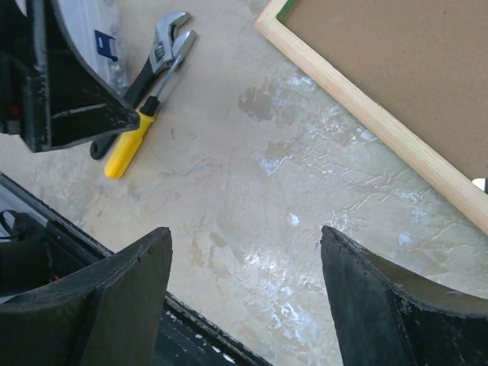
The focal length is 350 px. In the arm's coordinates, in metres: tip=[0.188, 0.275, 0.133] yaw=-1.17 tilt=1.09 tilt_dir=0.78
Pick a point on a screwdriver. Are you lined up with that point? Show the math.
Screwdriver: at (131, 140)
Going straight down, the gripper lands at: (339, 234)
Offset right in the image ≈ -0.204 m
Offset up in the image ≈ 0.092 m
Image right, in the arm's axes = (cos(yaw), sin(yaw)) = (cos(-1.17), sin(-1.17)) = (0.390, -0.921)
Image up, in the arm's axes = (-sin(yaw), cos(yaw)) = (0.921, 0.390)
Move = offset right · image right + offset up · image up = -0.204 · (0.390, -0.921) + 0.092 · (0.921, 0.390) = (0.005, 0.224) m
Target = tip + move = (0.188, 0.275) + (0.005, 0.224) = (0.193, 0.499) m
Length of the move = √(0.005² + 0.224²) = 0.224 m
Lined up (within 0.02 m)? 0.224 ≥ 0.02, so no
